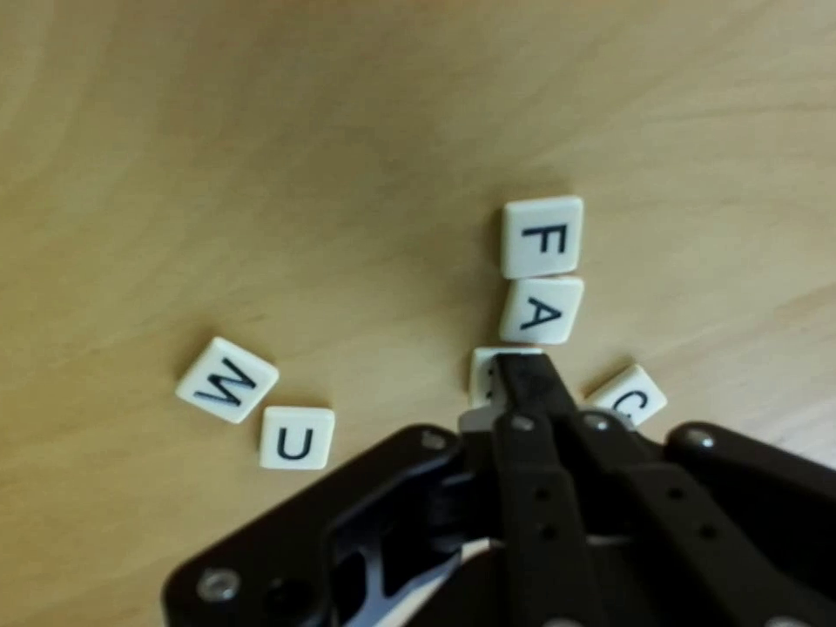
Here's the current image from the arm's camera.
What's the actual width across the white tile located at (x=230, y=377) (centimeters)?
roughly 1.9cm
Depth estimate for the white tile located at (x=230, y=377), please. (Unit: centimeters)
About 15.4cm from the camera.
